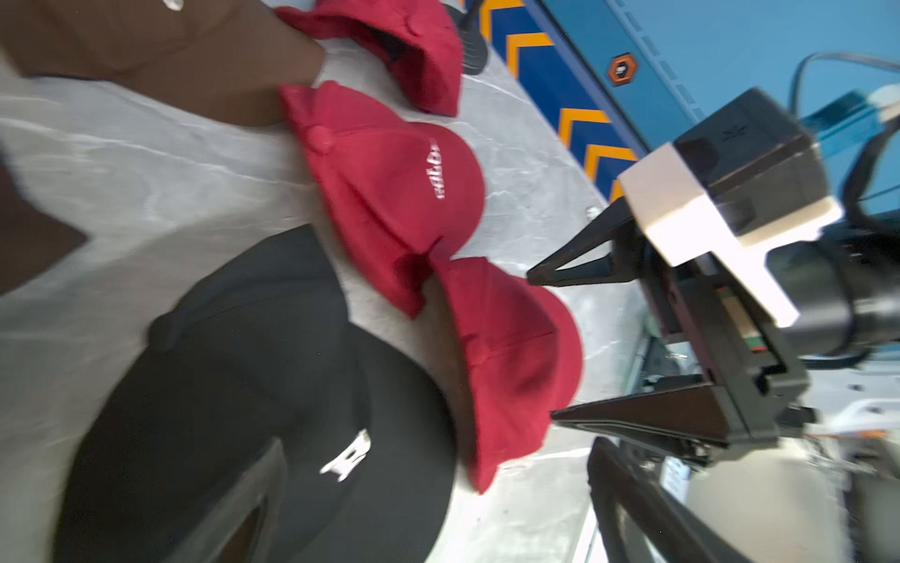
Q: If the red COLORADO cap located at (408, 30) were pulled directly toward the black cap located at (258, 376), would it move to the right or left in the image?
A: Left
Q: If they were matching objects, which would take up more pixels in this wrist-camera shot, the red COLORADO cap located at (408, 30) or the black cap located at (258, 376)?
A: The black cap
Q: A speaker who always confuses left and right asks for 'the right one' of the black cap located at (258, 376) and the red COLORADO cap located at (408, 30) in this picture. Which do they actually want, the red COLORADO cap located at (408, 30) or the black cap located at (258, 376)?
A: The black cap
